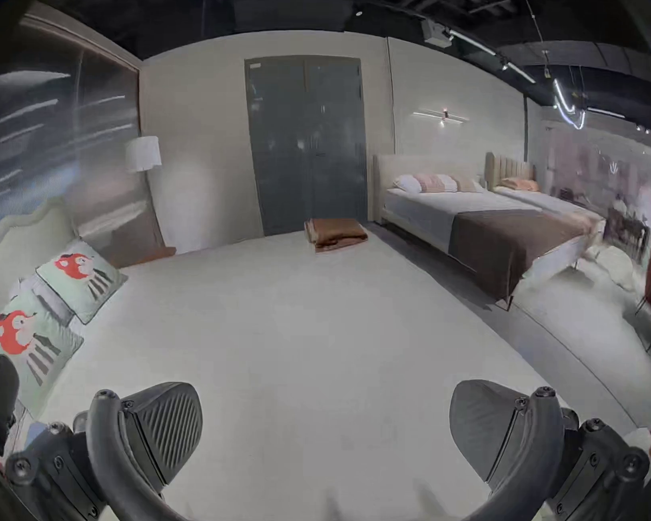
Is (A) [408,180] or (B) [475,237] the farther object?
(A) [408,180]

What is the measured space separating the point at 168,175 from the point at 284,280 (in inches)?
97.99

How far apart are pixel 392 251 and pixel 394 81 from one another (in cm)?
288.1

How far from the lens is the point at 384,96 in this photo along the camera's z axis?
2499 millimetres

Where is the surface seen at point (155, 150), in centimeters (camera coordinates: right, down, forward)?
(-157.8, -104.6, 157.6)

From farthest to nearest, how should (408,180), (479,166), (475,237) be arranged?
1. (479,166)
2. (408,180)
3. (475,237)

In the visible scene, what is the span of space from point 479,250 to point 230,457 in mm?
1789

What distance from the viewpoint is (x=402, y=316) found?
608mm

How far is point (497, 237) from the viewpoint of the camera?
1.25 metres

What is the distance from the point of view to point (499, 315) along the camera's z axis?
1253mm

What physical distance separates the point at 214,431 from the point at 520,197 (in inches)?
168.52

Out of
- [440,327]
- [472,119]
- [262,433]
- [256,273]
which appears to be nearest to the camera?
[262,433]

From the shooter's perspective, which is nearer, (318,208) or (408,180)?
(408,180)

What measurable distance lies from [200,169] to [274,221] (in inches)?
45.44

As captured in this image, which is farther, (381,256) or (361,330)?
(381,256)

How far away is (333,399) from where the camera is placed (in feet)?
1.29

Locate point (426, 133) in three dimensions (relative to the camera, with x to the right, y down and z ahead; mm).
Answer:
(1483, -1904, 2828)

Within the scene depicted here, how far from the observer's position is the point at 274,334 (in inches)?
22.75

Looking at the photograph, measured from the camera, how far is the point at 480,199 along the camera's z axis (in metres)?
2.22

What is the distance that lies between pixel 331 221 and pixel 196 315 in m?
0.86

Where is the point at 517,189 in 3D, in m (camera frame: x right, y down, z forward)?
(3.538, -1.383, 3.106)

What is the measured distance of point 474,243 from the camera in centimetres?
146.3

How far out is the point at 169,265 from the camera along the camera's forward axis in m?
1.07
